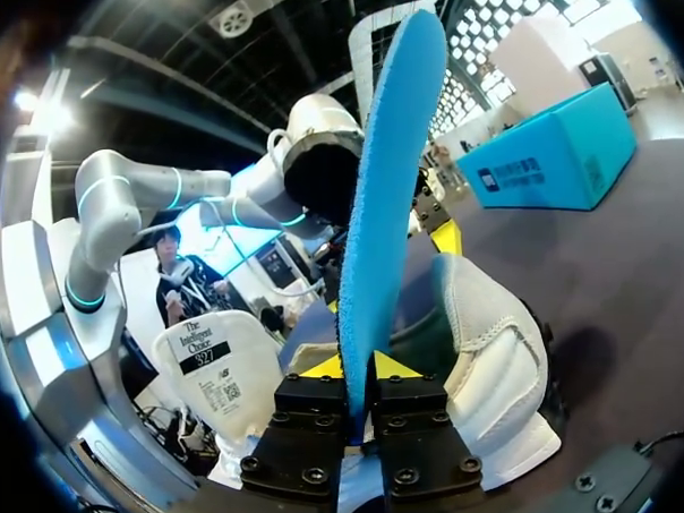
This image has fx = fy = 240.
Report the point-to-point distance between the point at (186, 152) and the shoe at (494, 373). Reply in plain English.
=> The shoe at (494, 373) lies at a distance from the point at (186, 152) of about 6.39 metres.
For my depth test, please say which of the point at (315, 61) and the shoe at (494, 373) is the farther object. Reply in plain English.
=> Between the point at (315, 61) and the shoe at (494, 373), the more distant from the lens is the point at (315, 61).
Estimate depth: the point at (288, 273). Reply in plain English.
=> The estimated depth of the point at (288, 273) from the camera is 4.66 metres.
Which sits further from the lens, the point at (254, 282) or the point at (540, 284)? Reply in plain English.
=> When the point at (540, 284) and the point at (254, 282) are compared by camera distance, the farther is the point at (254, 282).
What distance separates the point at (186, 152) from the camera? Reply in plain English.
=> From where the picture was taken, the point at (186, 152) is about 4.47 metres away.
Is the point at (306, 86) nearer the camera than the point at (308, 314), or is it the reverse? Reply in plain English.
=> Comparing the point at (306, 86) with the point at (308, 314), the nearer to the camera is the point at (308, 314).
What's the spatial distance between the point at (254, 282) and the point at (306, 86)? Reply in plain English.
=> The point at (254, 282) and the point at (306, 86) are 5.08 metres apart.
